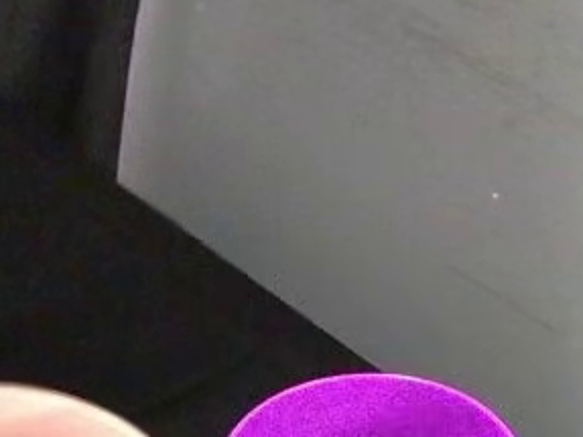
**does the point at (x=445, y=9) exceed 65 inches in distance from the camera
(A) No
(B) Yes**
(A) No

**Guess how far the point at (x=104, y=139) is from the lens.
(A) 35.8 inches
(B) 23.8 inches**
(A) 35.8 inches

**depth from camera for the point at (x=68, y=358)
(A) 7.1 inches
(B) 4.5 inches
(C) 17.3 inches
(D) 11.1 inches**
(C) 17.3 inches

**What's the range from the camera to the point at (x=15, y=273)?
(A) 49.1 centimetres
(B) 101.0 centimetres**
(A) 49.1 centimetres

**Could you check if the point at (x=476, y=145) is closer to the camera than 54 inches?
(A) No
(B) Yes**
(B) Yes

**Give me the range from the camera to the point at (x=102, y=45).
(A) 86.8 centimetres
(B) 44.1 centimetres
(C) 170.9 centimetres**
(A) 86.8 centimetres

